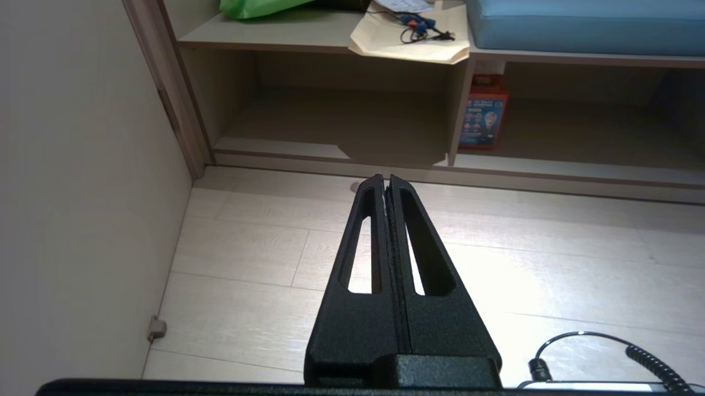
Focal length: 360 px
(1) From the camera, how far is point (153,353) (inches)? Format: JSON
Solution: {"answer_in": 30}
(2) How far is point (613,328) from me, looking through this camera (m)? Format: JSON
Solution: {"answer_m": 0.80}
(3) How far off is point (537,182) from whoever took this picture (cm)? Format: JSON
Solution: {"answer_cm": 111}
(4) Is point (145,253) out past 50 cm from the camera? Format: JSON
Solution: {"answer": true}
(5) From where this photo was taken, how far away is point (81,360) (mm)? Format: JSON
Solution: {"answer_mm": 564}
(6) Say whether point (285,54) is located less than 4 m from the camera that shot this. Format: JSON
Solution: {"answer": true}
